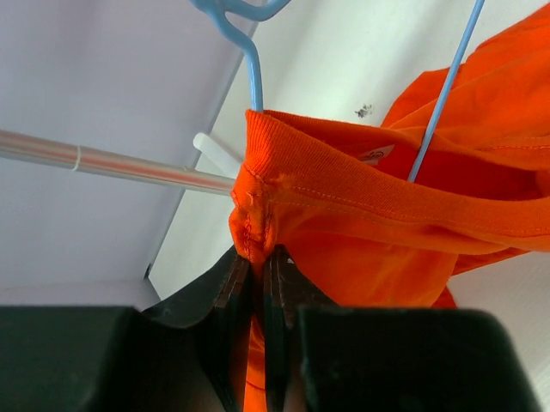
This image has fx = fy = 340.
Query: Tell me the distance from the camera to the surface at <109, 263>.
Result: 26.3in from the camera.
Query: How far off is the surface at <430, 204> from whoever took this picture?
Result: The camera is 5.7in from the surface at <430, 204>.
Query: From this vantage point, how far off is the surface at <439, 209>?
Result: Close to 5.8in.
